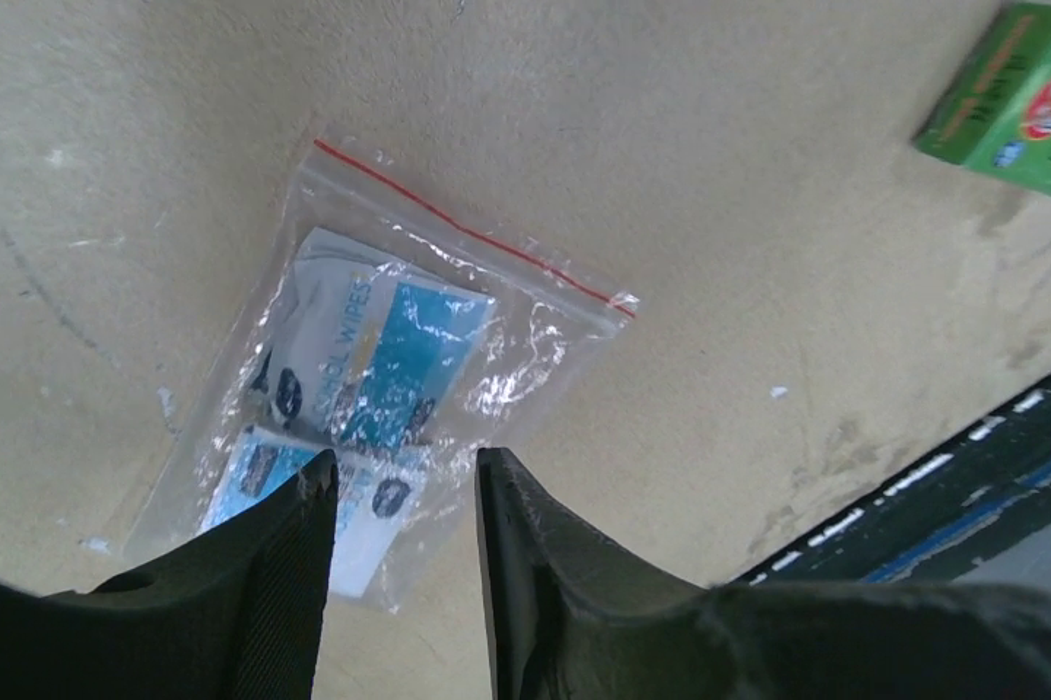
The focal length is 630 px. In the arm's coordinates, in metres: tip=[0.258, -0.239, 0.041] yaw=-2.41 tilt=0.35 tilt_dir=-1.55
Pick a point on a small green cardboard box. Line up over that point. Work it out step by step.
Small green cardboard box: pixel (990, 131)
Going straight down, the gripper lands at: (407, 423)
Offset right in the picture ~ 0.137 m
Offset up in the picture ~ 0.069 m
Picture right, in the arm's axes = (cos(yaw), sin(yaw)) = (cos(-2.41), sin(-2.41)) = (-0.744, -0.668)
Picture up, in the arm's axes = (-sin(yaw), cos(yaw)) = (0.668, -0.744)
Move = offset right * picture right + offset up * picture up = 0.137 * (-0.744, -0.668) + 0.069 * (0.668, -0.744) = (-0.056, -0.143) m
New position = tip + move = (0.258, -0.239) + (-0.056, -0.143) = (0.202, -0.382) m
Length of the move = sqrt((-0.056)**2 + (-0.143)**2) = 0.154 m
Already lined up (within 0.02 m)? 0.154 >= 0.02, so no
